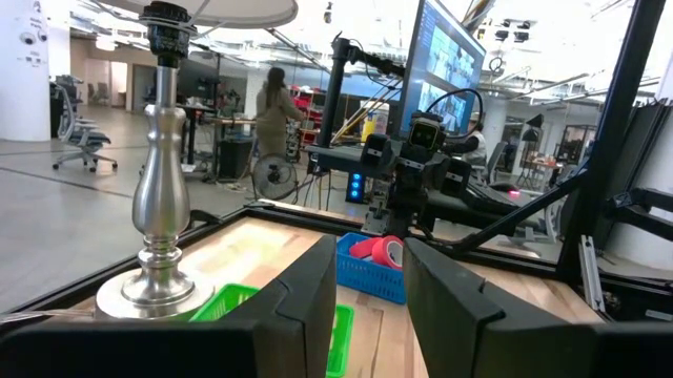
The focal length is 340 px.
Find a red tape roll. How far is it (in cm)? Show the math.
Position in the image: (386, 251)
Edge pixels: (387, 236), (387, 266)
Size in the image = 266 - 236 = 30 px
Physical size ~ 4.5 cm
Depth = focal length * physical size / size in the image = 340 * 4.5 / 30 = 51.0 cm
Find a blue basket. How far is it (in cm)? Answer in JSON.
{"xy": [365, 276], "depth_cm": 50.8}
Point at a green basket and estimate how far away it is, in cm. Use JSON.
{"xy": [235, 293], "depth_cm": 37.3}
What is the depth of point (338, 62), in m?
1.001
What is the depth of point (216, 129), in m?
3.489
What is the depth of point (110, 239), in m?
1.946
